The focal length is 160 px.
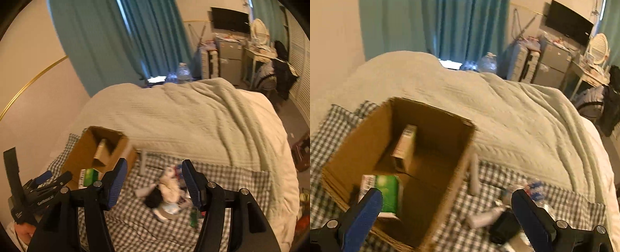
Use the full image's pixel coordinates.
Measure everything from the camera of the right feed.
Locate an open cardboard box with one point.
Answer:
(400,175)

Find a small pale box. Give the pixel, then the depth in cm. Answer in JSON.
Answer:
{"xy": [405, 146], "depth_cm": 35.8}

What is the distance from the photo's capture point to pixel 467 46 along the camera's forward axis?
2.149 m

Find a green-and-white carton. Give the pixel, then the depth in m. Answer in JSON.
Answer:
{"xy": [387, 197], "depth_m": 0.260}

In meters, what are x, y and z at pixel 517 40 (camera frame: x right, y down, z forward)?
(0.730, -1.156, 1.886)

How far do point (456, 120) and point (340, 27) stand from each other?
0.722 m

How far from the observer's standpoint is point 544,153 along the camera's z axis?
0.498 m

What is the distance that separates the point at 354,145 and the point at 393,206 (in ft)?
0.511

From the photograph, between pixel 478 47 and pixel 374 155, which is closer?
pixel 374 155

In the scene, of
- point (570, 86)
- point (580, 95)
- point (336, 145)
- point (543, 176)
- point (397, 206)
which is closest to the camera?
point (397, 206)

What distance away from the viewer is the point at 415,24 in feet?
4.176

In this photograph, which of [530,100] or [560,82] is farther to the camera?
[560,82]

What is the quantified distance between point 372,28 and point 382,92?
2.110 feet

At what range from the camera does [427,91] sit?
0.606m

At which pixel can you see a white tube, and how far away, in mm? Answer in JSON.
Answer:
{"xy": [475, 175], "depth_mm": 410}

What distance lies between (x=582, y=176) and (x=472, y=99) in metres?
0.512

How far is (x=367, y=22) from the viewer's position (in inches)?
28.64

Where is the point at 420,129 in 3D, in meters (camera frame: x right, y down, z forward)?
(-0.113, 0.007, 0.401)

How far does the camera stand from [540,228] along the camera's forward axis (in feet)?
0.216

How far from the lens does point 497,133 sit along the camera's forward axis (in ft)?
1.672

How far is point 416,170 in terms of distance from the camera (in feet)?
1.275
